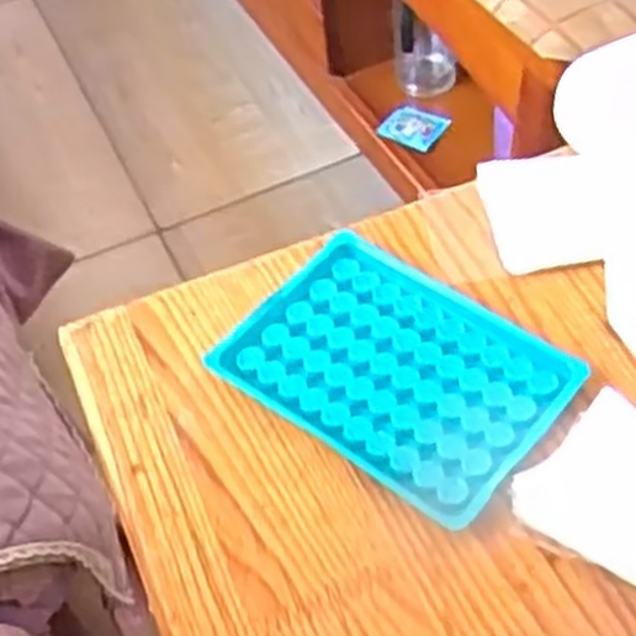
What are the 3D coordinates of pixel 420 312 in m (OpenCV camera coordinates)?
(0.045, -0.002, 0.424)

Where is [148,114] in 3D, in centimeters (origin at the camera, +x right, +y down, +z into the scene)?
(-24.0, -29.0, 145.5)

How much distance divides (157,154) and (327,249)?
98.8cm

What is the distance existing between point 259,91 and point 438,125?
44.0cm

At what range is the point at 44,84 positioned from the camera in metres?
1.486

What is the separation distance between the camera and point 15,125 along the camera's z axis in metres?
1.412

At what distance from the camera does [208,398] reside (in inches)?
16.09

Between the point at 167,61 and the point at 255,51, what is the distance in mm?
149

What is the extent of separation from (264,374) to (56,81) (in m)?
1.203

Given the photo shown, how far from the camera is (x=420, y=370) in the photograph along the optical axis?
1.334 feet

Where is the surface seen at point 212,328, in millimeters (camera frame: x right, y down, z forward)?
(-45, 5, 431)

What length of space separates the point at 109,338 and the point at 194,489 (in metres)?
0.087

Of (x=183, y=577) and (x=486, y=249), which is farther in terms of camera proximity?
(x=486, y=249)

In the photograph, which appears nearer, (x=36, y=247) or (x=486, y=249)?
(x=486, y=249)

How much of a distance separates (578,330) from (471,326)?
46 mm

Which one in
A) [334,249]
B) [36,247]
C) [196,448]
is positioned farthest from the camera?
[36,247]

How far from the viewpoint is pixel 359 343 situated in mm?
417

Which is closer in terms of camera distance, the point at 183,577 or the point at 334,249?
the point at 183,577

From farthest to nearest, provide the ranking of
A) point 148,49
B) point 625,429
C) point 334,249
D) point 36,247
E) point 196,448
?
1. point 148,49
2. point 36,247
3. point 334,249
4. point 196,448
5. point 625,429

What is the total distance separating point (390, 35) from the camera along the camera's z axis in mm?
1063

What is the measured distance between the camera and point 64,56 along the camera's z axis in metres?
1.531

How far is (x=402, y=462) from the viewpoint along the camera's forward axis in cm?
37.9

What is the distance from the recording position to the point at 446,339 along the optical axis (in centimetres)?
41.5
